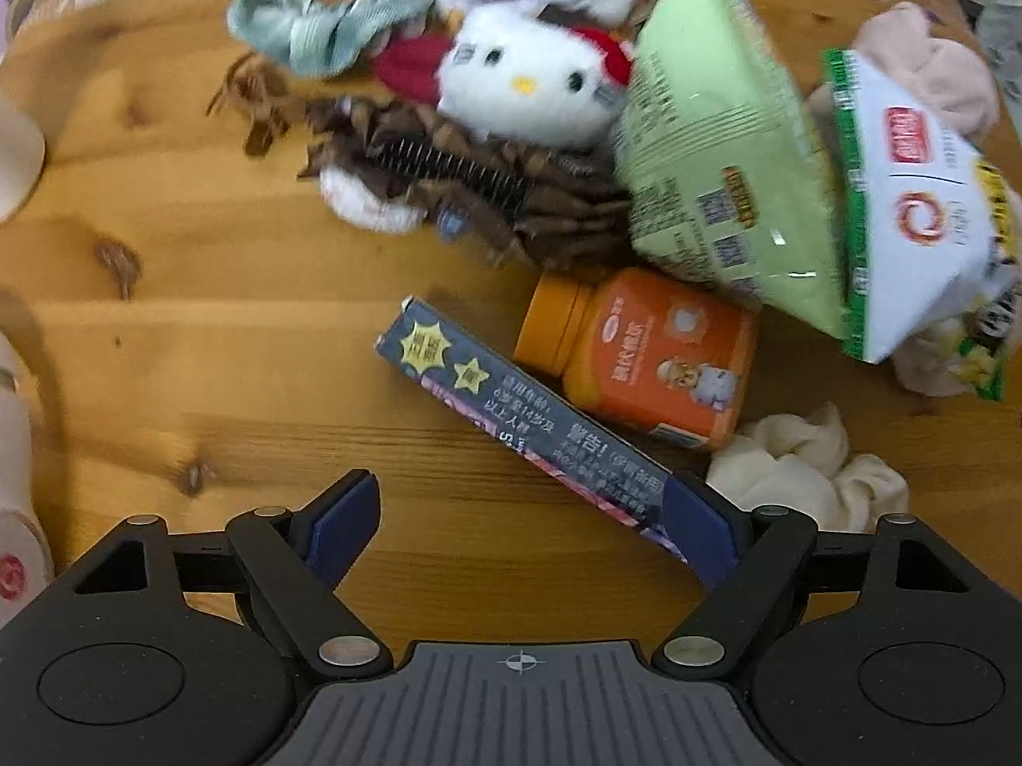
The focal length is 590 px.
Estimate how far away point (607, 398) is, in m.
0.194
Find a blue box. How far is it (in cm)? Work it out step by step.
Pixel: (524, 424)
Opposite edges: (522, 457), (562, 398)
Size in pixels = √((562 - 522)² + (457 - 398)²) = 71 px
True size ≈ 2.5 cm
Depth = focal length × true size / size in pixels = 590 × 2.5 / 71 = 20.8 cm
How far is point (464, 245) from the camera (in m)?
0.243
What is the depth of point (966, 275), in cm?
13.7
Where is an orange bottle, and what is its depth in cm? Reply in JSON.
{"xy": [642, 354], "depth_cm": 19.6}
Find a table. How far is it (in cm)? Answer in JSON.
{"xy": [171, 329], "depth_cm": 22.8}
